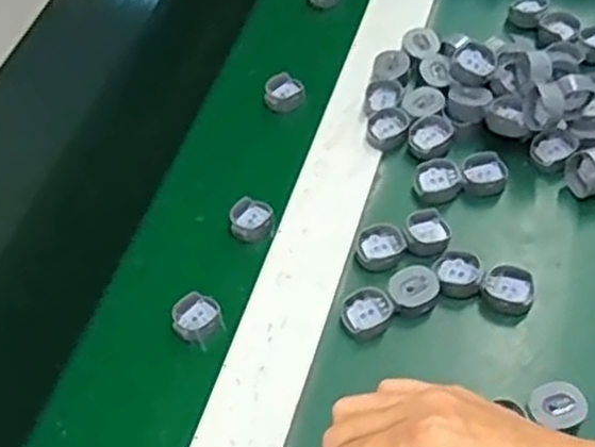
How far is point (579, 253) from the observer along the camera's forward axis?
1.486 feet

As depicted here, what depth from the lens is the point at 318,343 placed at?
16.79 inches

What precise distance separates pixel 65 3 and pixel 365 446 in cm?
100.9

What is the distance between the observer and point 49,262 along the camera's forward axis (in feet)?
3.371

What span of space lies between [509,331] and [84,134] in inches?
32.77

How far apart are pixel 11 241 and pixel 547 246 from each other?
0.751m

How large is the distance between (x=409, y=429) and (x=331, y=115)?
11.09 inches

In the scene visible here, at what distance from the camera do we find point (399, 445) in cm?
30.7

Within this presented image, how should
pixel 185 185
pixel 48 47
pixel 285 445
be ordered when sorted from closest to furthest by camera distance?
pixel 285 445
pixel 185 185
pixel 48 47

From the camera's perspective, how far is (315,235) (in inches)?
18.78

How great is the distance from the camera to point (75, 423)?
424mm

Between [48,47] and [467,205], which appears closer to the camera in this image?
[467,205]

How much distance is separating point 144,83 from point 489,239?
36.64 inches

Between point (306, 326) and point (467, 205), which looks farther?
point (467, 205)

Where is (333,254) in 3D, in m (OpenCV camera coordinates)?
(0.022, 0.020, 0.463)

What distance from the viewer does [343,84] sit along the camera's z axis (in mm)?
558

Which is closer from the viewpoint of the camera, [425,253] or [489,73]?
[425,253]

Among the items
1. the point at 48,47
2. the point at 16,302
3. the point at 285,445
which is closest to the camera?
the point at 285,445

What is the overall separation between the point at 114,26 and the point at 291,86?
764 millimetres

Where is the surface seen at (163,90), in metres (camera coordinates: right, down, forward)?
(-0.231, -0.225, 1.313)

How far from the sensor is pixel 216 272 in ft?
1.659

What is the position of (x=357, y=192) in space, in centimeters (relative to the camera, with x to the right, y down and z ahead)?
(3.8, -2.0, 49.5)

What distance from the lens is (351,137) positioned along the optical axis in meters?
0.523
